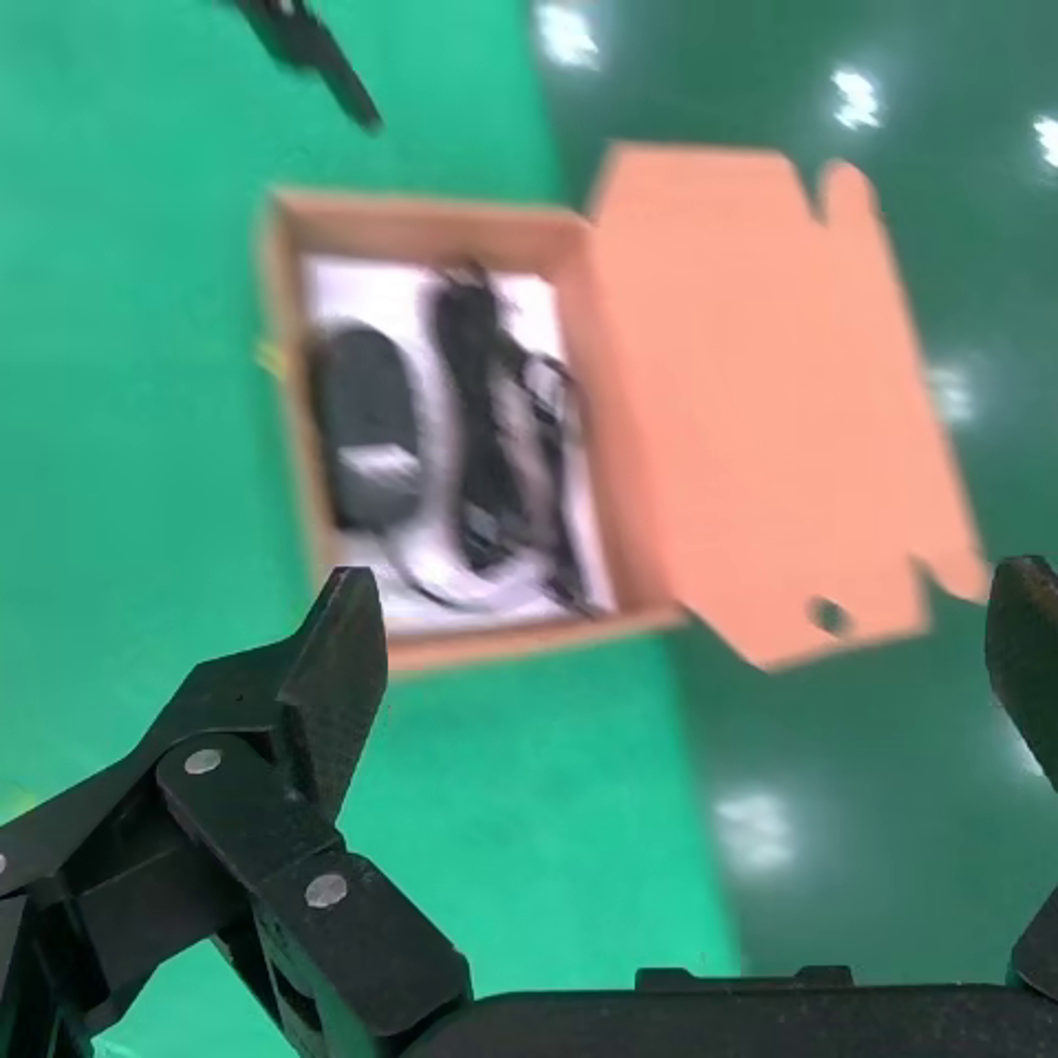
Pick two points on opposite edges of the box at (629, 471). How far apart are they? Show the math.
Physical size ~ 25.9 cm
Edge pixels: (593, 198), (651, 629)
Apparent size = sqrt((651 - 593)**2 + (629 - 198)**2) = 435 px
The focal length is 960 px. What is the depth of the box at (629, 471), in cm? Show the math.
Distance = focal length * physical size / apparent size = 960 * 25.9 / 435 = 57.2 cm
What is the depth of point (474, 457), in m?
0.534
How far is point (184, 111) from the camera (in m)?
0.523
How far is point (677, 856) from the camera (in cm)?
54.2
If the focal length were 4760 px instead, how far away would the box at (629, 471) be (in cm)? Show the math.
Distance = focal length * physical size / apparent size = 4760 * 25.9 / 435 = 283.4 cm
